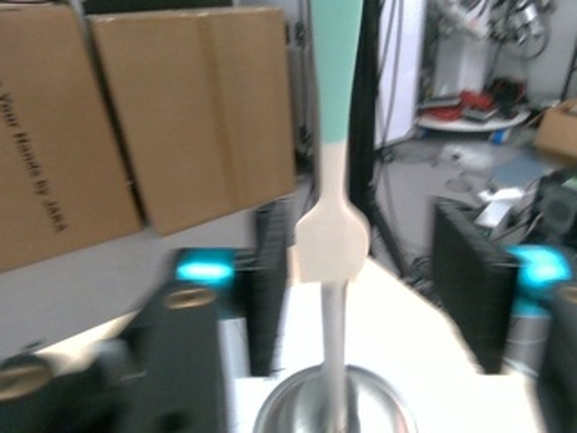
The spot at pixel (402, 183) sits 84.4 inches from the camera.
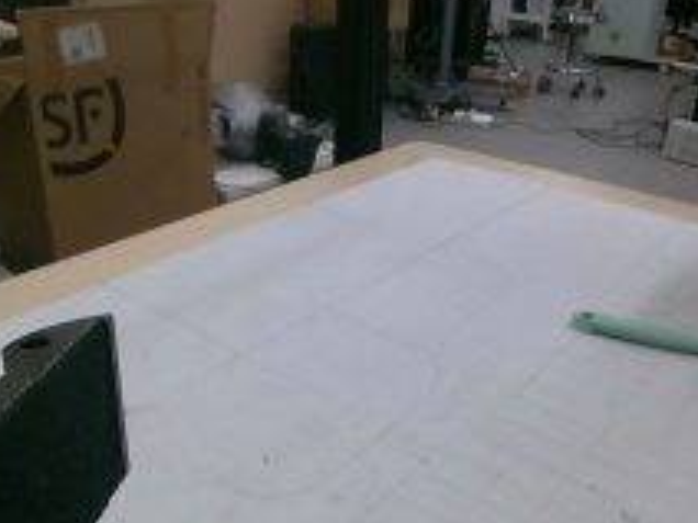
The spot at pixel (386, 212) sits 24.2 inches from the camera.
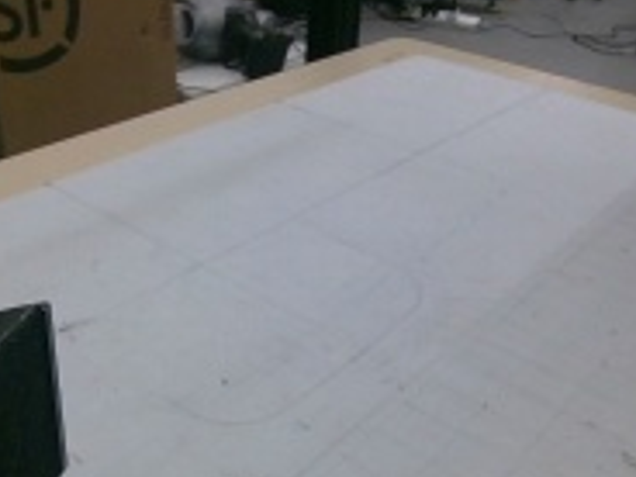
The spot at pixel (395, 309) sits 13.9 inches from the camera.
